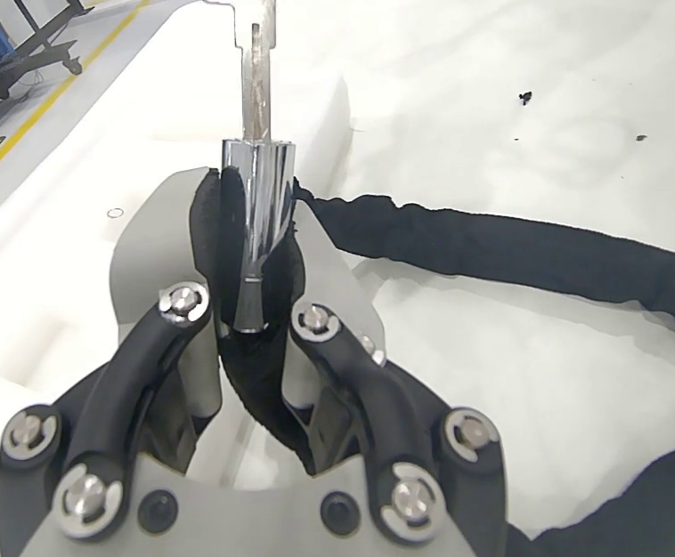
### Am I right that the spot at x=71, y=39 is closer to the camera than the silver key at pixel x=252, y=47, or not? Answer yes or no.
no

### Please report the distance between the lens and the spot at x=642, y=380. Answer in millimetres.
The spot at x=642, y=380 sits about 197 millimetres away.

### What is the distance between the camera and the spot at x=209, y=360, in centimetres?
Close to 9.0 centimetres.

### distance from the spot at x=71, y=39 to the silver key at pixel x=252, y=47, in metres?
Estimated: 3.362 metres.

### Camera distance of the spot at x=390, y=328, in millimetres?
It's about 222 millimetres away.

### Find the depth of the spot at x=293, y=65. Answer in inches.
Its depth is about 15.7 inches.

